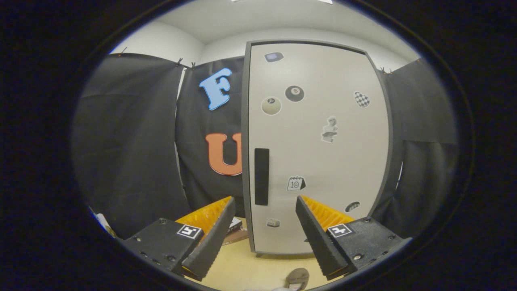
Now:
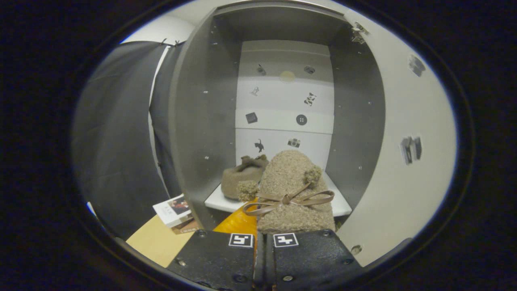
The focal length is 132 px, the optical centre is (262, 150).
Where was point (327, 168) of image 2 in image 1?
hidden
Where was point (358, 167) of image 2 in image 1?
hidden
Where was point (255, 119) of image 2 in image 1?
hidden
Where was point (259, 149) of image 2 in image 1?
hidden
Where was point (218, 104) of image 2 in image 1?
hidden
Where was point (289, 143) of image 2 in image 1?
hidden
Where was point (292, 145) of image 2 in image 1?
hidden
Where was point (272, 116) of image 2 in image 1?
hidden
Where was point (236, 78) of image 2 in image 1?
hidden
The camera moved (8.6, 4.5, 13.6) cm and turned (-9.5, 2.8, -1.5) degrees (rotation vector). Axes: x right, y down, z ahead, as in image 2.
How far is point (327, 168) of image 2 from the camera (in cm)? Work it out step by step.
Same point in image 1: hidden, so can't triangulate
Depth ≈ 44.5 cm
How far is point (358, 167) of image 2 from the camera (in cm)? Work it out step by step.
Same point in image 1: hidden, so can't triangulate
Depth ≈ 24.7 cm
